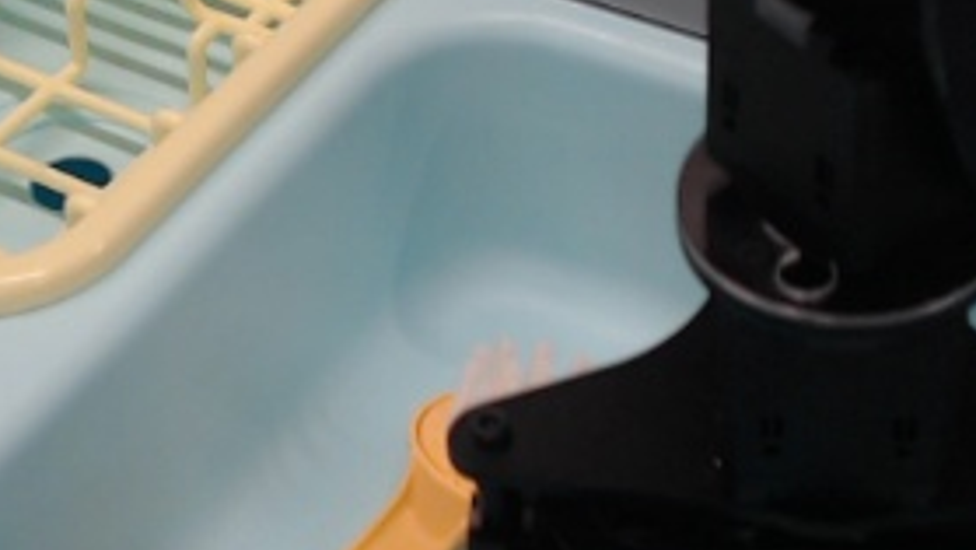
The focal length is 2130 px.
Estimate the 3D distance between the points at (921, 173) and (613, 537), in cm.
8.2
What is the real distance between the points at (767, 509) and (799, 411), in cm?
1.9
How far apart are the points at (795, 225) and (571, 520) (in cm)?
6.6
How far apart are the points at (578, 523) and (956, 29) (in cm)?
10.8
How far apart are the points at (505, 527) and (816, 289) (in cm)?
7.5
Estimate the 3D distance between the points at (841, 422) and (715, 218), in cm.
3.3
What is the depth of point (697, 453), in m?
0.28
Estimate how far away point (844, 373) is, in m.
0.26
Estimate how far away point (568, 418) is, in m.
0.29
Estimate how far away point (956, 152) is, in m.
0.22
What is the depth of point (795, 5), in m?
0.22
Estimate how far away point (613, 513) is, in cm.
29.2
